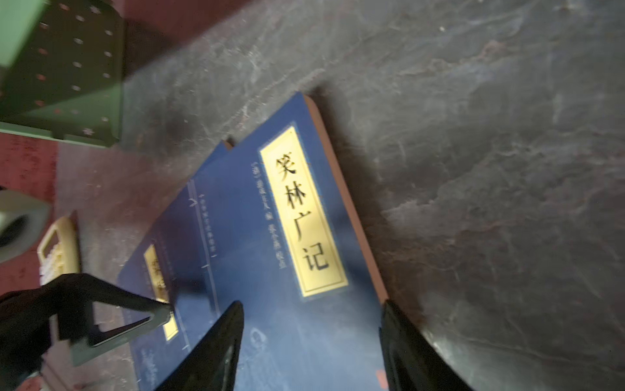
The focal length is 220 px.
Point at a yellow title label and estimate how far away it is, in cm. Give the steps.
Position in the image: (320, 270)
Opposite edges: (275, 138), (326, 291)
Size in the image = sqrt((326 - 275)^2 + (291 - 138)^2) = 161 px
Actual size ≈ 9.1 cm
Distance = focal length * actual size / size in the image = 220 * 9.1 / 161 = 12.4 cm
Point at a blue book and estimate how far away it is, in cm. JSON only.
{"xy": [257, 238], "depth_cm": 14.8}
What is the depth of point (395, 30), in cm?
12.9
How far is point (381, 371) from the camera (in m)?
0.103
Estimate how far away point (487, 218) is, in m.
0.104
